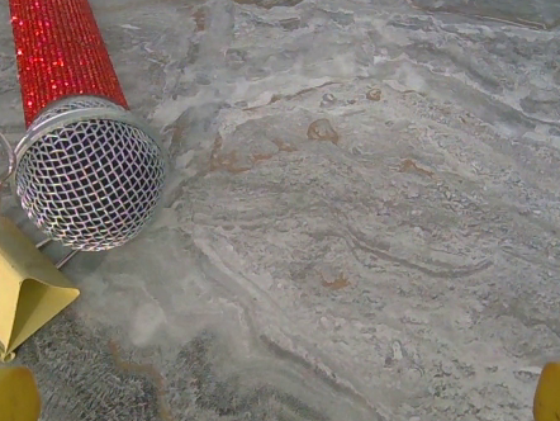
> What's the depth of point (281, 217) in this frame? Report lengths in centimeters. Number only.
18.8
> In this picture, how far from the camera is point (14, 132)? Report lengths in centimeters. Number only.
22.2
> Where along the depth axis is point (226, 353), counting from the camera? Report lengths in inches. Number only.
6.2
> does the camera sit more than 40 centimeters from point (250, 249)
no
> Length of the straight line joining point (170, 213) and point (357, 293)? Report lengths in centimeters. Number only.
7.7
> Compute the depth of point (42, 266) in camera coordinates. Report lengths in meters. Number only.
0.167
